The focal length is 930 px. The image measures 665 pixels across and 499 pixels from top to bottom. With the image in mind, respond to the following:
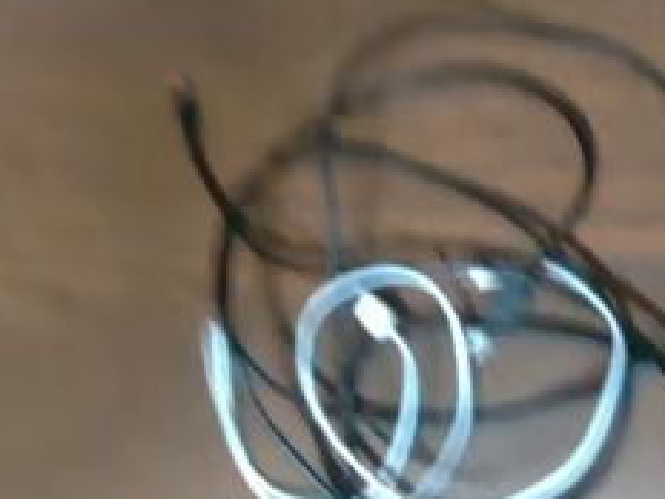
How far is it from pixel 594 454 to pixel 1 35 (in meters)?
0.396

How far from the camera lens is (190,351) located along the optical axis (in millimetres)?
486

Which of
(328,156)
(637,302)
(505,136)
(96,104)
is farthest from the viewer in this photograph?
(96,104)

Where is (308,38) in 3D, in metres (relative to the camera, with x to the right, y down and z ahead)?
(-0.011, -0.108, 0.481)

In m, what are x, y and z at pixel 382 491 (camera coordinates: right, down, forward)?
(0.025, 0.116, 0.443)

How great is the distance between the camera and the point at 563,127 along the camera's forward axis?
1.416ft

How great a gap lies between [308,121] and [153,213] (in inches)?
3.81

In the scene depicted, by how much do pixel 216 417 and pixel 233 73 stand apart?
0.178m

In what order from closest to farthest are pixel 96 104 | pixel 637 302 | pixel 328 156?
1. pixel 637 302
2. pixel 328 156
3. pixel 96 104

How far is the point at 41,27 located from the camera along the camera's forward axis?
1.767 feet

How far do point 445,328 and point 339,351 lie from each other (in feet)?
0.179

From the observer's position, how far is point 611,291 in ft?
1.365

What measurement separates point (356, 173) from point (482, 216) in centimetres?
6.8

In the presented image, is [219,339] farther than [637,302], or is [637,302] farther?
[219,339]

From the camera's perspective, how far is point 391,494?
0.442 meters

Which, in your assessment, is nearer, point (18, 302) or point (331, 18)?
point (331, 18)

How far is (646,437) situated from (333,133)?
0.210 metres

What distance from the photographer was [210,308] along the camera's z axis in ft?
1.589

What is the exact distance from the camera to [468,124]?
0.448 meters

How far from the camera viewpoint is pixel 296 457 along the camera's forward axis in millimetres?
460

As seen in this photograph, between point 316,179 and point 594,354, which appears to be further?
point 316,179

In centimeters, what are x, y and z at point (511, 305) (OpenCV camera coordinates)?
(8.5, 2.6, 43.1)

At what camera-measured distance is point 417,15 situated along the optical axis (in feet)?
1.519
